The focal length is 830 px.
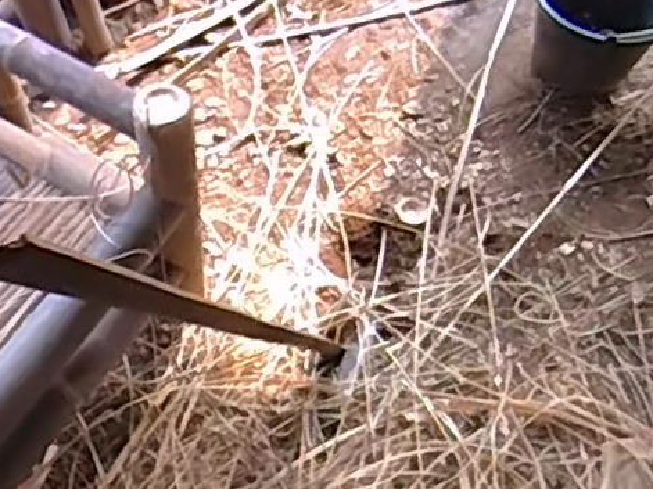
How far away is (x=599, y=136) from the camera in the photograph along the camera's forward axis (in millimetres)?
1603

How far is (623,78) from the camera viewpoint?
1628mm

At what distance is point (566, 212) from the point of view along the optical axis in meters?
1.541

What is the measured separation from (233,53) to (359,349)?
0.683 meters

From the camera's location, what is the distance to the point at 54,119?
158.8cm

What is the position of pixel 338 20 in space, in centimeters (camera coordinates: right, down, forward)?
(2.7, -47.9, 175.8)

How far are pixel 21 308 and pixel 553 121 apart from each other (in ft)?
3.512

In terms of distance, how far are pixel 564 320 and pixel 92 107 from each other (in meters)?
0.856

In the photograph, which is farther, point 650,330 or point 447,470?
point 650,330

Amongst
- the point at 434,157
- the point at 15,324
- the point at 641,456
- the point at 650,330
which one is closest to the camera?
the point at 15,324

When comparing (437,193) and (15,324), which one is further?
(437,193)

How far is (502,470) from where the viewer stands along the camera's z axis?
49.86 inches

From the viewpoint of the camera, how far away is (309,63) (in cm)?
169.1

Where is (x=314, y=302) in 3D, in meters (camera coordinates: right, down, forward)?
(-0.022, 0.100, 1.421)

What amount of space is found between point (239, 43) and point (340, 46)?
8.32 inches

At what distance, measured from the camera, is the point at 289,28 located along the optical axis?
1.722m

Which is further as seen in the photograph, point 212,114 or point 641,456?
point 212,114

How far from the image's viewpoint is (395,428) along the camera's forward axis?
129.0cm

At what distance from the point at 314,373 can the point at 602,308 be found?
1.705ft

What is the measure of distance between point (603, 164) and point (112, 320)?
960 mm

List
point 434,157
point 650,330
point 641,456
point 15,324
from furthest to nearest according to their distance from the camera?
point 434,157 > point 650,330 > point 641,456 > point 15,324

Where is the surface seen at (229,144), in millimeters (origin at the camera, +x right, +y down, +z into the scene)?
(-186, -191, 1578)

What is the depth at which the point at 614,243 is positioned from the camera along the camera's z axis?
1515 mm
